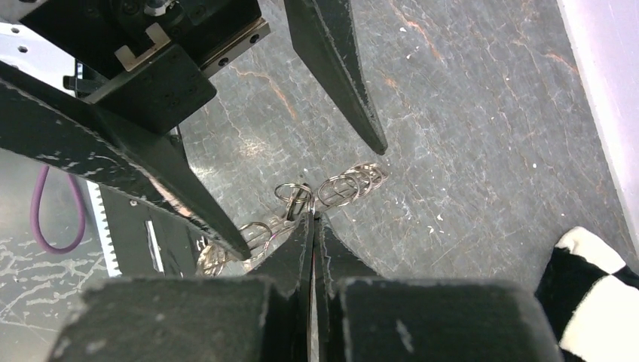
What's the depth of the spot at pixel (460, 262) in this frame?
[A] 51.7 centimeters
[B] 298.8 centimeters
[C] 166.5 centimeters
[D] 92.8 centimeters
[A] 51.7 centimeters
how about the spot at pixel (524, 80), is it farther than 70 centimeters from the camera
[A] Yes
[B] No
[B] No
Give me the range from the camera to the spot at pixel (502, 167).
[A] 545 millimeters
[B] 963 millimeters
[A] 545 millimeters
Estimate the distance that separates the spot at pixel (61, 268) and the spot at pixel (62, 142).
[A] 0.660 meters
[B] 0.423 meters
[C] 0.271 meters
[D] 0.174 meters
[B] 0.423 meters
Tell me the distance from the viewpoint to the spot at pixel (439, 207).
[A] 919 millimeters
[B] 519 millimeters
[B] 519 millimeters
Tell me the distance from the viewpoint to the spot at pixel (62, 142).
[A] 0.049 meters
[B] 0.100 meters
[B] 0.100 meters
